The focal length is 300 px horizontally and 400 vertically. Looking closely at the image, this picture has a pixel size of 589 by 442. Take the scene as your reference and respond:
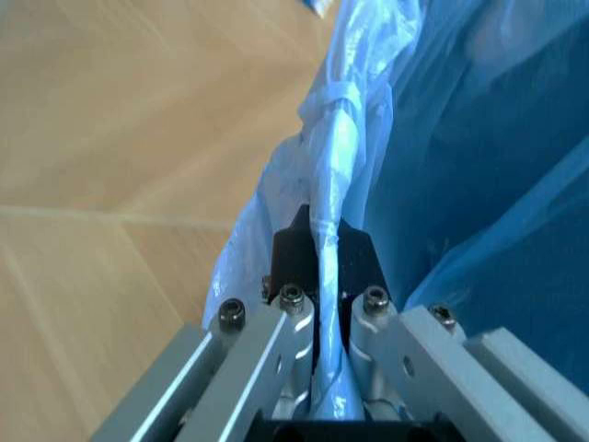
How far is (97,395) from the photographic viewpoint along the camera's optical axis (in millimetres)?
381

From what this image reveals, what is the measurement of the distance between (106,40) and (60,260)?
47.9 cm

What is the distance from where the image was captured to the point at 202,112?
2.140ft

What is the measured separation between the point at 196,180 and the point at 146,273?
163 mm

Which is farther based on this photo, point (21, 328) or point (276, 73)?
point (276, 73)

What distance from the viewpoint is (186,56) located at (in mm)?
736

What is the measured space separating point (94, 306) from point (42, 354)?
0.071 metres

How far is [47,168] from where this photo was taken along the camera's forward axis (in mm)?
527

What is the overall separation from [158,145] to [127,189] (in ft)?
0.318

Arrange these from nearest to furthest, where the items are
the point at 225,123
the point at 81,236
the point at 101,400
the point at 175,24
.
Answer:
1. the point at 101,400
2. the point at 81,236
3. the point at 225,123
4. the point at 175,24

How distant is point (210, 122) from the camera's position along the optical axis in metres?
0.641

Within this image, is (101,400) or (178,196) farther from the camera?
(178,196)

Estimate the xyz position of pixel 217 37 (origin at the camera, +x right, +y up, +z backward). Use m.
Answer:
(-0.202, 0.373, -0.795)

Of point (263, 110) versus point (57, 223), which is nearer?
point (57, 223)

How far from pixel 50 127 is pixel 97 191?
169mm

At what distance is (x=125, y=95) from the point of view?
644mm

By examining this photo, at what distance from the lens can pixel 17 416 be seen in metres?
0.356

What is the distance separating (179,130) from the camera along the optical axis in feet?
2.029

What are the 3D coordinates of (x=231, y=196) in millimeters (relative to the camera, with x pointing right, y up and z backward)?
(-115, 36, -559)

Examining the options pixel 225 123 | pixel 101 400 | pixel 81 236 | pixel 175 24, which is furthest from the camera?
pixel 175 24

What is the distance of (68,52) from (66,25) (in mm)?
95

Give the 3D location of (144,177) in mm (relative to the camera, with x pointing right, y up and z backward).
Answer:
(-275, 63, -550)

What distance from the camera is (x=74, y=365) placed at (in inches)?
15.44
